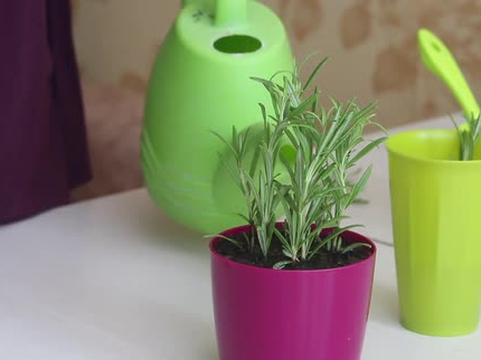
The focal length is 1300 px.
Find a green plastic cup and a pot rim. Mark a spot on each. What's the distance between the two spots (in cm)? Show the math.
Green plastic cup: pixel (443, 226), depth ≈ 99.6 cm
Pot rim: pixel (288, 272), depth ≈ 88.2 cm
Difference in the image plane ≈ 13.0 cm
Depth difference = 99.6 − 88.2 = 11.4 cm
Total distance = √(difference in the image plane² + depth difference²) = √(13.0² + 11.4²) = 17.3 cm
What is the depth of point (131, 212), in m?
1.344
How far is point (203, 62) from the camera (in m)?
1.123
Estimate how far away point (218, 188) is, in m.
1.121
